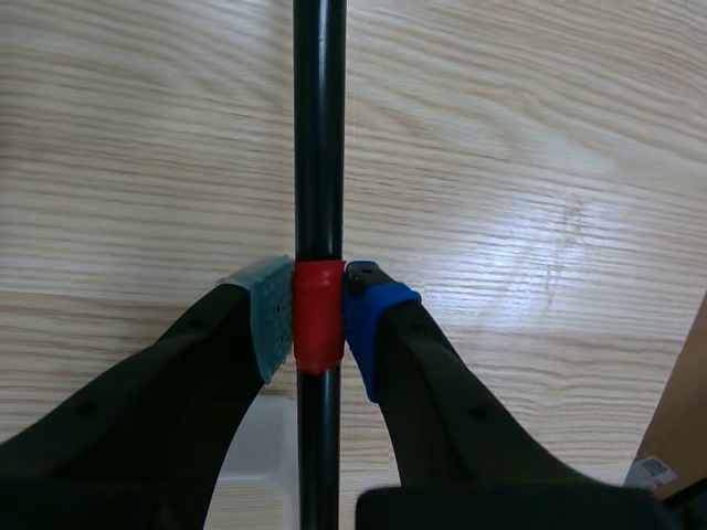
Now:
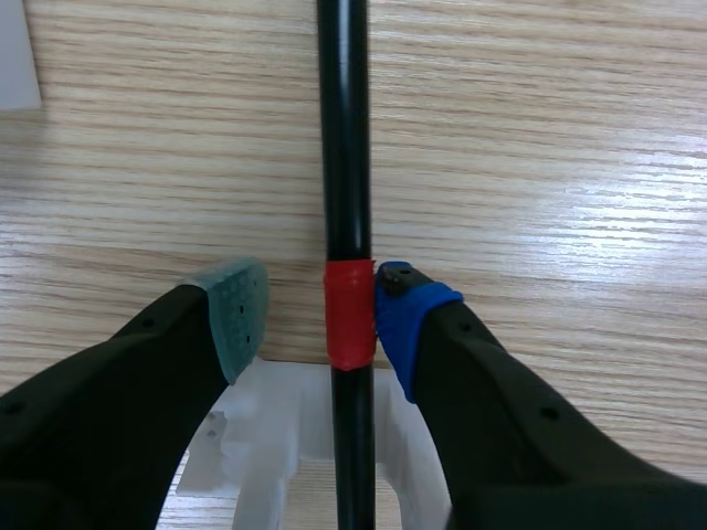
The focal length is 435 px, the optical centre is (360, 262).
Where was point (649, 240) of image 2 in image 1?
[473, 294]
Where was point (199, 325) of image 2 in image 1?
on the gripper
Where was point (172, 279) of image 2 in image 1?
[95, 322]
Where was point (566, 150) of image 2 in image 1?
[414, 230]
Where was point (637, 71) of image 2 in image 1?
[458, 180]
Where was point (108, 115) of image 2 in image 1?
[52, 184]
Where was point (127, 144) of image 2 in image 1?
[66, 208]
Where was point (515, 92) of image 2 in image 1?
[378, 188]
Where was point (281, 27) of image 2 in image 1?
[207, 131]
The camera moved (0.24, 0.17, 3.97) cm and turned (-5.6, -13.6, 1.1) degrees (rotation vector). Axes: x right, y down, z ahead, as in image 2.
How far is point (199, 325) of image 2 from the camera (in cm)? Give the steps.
Match in image 1: it moves with the camera, so can't triangulate
Depth by eye ≈ 8.1 cm
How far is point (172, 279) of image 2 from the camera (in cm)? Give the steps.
Match in image 1: (95, 322)
Lens distortion: small
Without the rotation = (95, 322) rotated by (5.6, 13.6, -1.1) degrees = (223, 279)
Shift in x = 223 − 172 = 51 px
Pixels from centre = 223 − 360 = -137 px
Depth = (focal length × move right − pixels from centre × move ahead) / shift = (435 × 0.24 − (-137) × 3.97) / 51 = (104.4 − (-543.89)) / 51 = 648.29 / 51 = 12.7 cm
